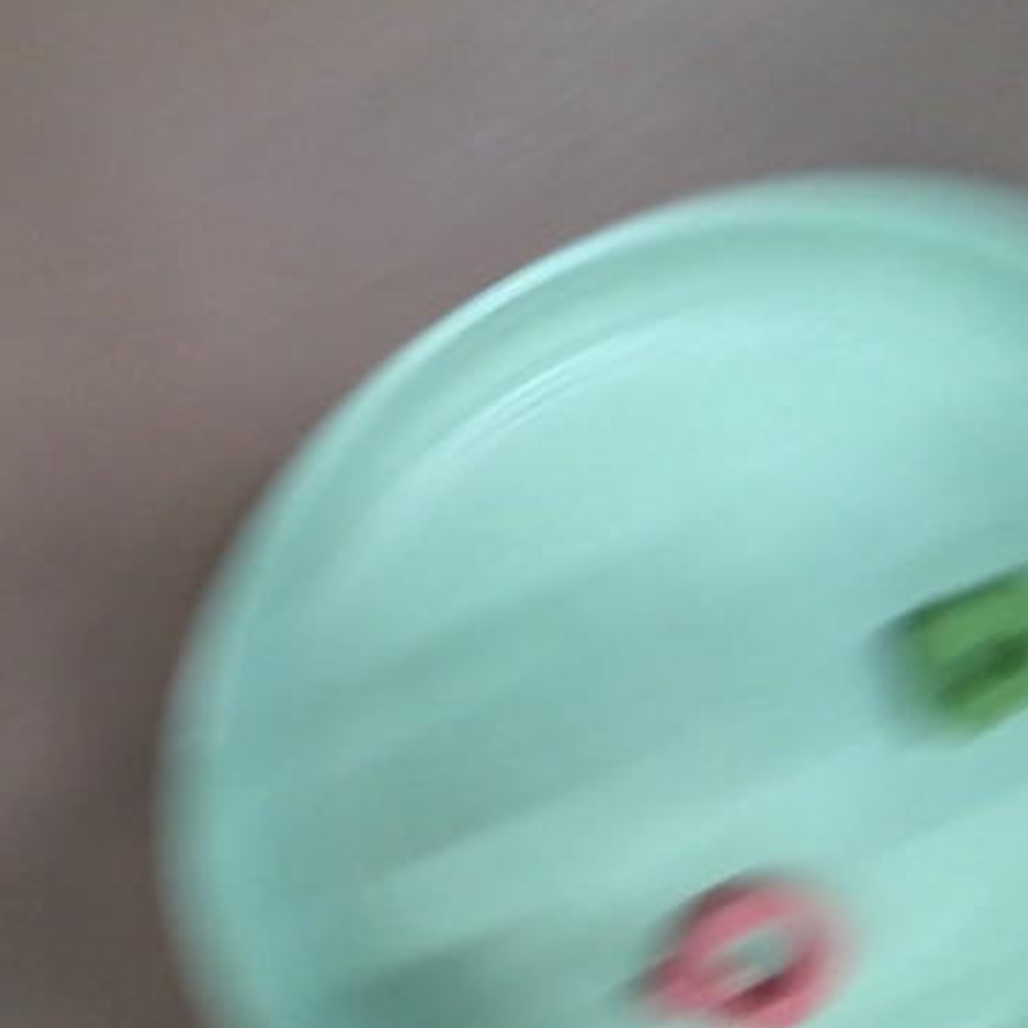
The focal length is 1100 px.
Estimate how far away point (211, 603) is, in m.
0.196
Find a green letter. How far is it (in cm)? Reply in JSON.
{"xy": [995, 640], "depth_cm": 19.8}
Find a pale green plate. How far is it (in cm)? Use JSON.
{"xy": [458, 688], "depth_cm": 19.8}
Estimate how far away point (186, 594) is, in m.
0.195
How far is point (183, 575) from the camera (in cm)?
19.4
